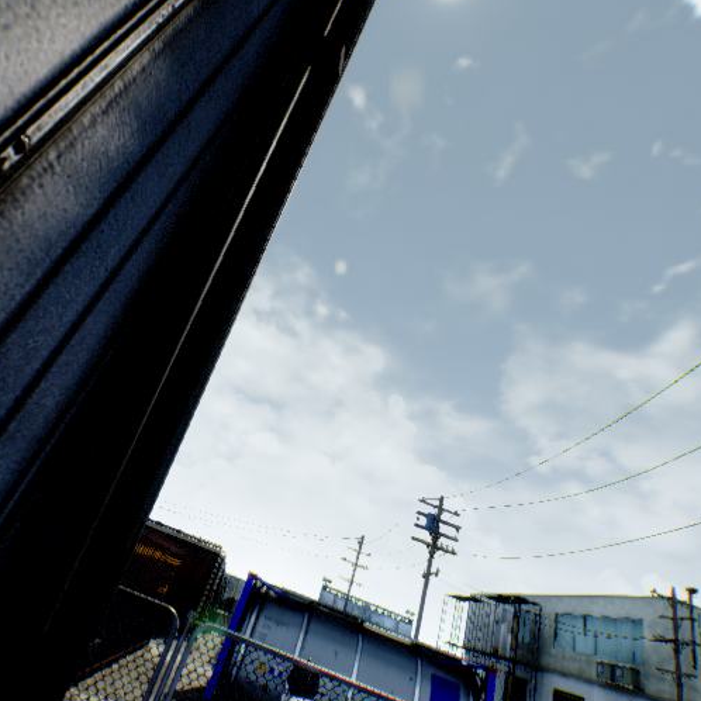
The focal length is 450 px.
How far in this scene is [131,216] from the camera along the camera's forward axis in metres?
2.14

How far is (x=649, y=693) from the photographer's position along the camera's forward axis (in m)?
26.5

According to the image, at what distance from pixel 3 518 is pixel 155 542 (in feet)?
33.7

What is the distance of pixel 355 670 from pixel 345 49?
13.1m

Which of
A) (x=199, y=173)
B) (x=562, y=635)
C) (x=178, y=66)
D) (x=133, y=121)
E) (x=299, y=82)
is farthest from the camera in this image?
(x=562, y=635)

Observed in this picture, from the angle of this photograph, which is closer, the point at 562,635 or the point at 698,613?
the point at 698,613

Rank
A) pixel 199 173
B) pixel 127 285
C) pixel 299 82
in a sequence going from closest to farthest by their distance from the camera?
pixel 127 285
pixel 199 173
pixel 299 82

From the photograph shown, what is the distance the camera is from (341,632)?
1197 centimetres

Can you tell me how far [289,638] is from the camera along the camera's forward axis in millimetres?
11480

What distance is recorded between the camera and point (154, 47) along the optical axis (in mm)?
1857

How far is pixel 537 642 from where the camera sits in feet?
121

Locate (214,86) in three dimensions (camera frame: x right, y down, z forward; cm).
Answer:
(-80, -153, 253)

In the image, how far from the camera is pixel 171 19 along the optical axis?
6.25 ft

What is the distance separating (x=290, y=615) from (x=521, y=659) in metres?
35.3

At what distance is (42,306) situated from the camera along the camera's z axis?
1.73 m

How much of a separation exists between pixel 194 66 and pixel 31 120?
1.15 m

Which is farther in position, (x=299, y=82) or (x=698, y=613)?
(x=698, y=613)

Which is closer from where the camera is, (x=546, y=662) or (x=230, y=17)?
(x=230, y=17)

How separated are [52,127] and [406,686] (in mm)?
13860

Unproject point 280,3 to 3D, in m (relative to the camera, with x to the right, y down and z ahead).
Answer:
(-0.50, -2.41, 3.07)

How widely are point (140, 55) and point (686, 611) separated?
3589 centimetres

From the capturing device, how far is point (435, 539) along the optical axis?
23.5m

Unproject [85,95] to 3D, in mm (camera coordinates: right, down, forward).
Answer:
(-979, -937, 1557)
